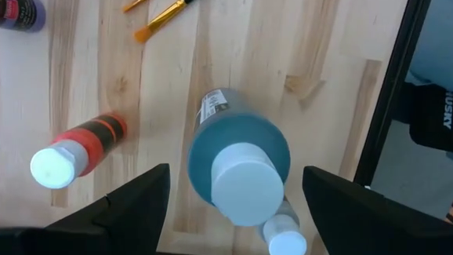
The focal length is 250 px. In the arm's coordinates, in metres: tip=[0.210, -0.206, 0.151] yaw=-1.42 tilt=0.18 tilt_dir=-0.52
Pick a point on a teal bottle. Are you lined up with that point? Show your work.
Teal bottle: pixel (237, 160)
Going straight down, the gripper lands at: (238, 175)
Error right in the image ≈ -0.002 m
Error up in the image ≈ 0.009 m
Image right, in the arm's axes = (cos(yaw), sin(yaw)) = (cos(-1.42), sin(-1.42)) = (0.150, -0.989)
Image up, in the arm's axes = (-sin(yaw), cos(yaw)) = (0.989, 0.150)
Move = error right × image right + error up × image up = -0.002 × (0.150, -0.989) + 0.009 × (0.989, 0.150) = (0.009, 0.003) m
Goal = tip + move = (0.210, -0.206) + (0.009, 0.003) = (0.219, -0.203) m
Length of the move = √(0.009² + 0.003²) = 0.009 m
Lined up (within 0.02 m)? 0.009 < 0.02, so yes
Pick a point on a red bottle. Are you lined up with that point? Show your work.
Red bottle: pixel (79, 147)
Going straight down, the gripper lands at: (238, 175)
Error right in the image ≈ -0.093 m
Error up in the image ≈ -0.003 m
Image right, in the arm's axes = (cos(yaw), sin(yaw)) = (cos(-1.42), sin(-1.42)) = (0.150, -0.989)
Image up, in the arm's axes = (-sin(yaw), cos(yaw)) = (0.989, 0.150)
Move = error right × image right + error up × image up = -0.093 × (0.150, -0.989) + (-0.003) × (0.989, 0.150) = (-0.017, 0.092) m
Goal = tip + move = (0.210, -0.206) + (-0.017, 0.092) = (0.193, -0.114) m
Length of the move = √((-0.017)² + 0.092²) = 0.094 m
Lined up (within 0.02 m)? 0.094 ≥ 0.02, so no
